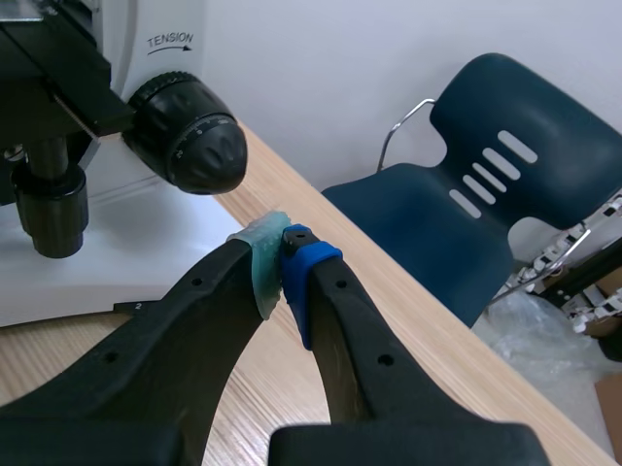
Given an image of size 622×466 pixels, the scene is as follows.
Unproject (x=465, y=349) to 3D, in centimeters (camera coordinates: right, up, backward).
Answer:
(13.8, -11.1, -35.4)

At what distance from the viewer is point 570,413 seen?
1.295 m

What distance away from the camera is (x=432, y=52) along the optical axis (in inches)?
38.90

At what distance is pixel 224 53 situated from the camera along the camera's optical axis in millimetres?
1009

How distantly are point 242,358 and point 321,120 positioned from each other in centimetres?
97.6

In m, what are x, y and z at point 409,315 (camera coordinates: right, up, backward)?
(0.087, -0.079, -0.356)

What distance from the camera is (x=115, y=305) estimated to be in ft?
0.780

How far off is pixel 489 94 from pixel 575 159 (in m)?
0.243

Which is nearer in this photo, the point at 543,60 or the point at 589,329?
the point at 543,60

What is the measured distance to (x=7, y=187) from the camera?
0.631 ft

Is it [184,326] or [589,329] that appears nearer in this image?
[184,326]

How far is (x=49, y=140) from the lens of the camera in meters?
0.141

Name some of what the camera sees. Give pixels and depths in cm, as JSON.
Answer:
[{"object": "dark blue plastic chair", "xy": [486, 183], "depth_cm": 102.6}]

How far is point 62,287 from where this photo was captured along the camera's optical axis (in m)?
0.208

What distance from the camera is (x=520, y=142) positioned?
90.3cm

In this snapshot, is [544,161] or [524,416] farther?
[544,161]

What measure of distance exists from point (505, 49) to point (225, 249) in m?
1.097

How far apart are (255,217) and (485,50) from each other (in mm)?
898
